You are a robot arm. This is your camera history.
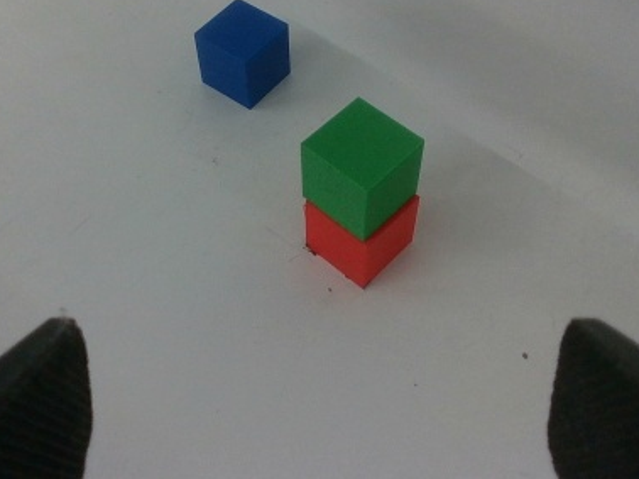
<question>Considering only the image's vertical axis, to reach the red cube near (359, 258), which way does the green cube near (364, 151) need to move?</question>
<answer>Down</answer>
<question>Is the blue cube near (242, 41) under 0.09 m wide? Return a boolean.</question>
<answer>True</answer>
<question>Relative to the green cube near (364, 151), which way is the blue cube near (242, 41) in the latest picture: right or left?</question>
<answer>Left</answer>
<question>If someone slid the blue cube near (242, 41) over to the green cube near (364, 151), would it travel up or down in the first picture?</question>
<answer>Down</answer>
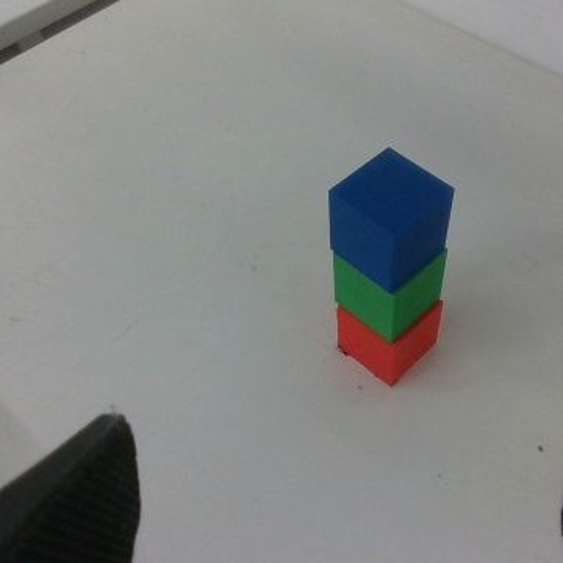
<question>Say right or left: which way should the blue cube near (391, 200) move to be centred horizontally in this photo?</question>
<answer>Left</answer>
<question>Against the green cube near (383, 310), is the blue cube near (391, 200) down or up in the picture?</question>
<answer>Up</answer>
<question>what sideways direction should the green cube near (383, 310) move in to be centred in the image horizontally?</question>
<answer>Left</answer>
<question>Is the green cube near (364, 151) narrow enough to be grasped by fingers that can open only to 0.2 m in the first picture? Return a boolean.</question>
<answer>True</answer>
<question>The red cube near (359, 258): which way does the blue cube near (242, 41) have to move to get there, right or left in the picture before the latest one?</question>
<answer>Right</answer>
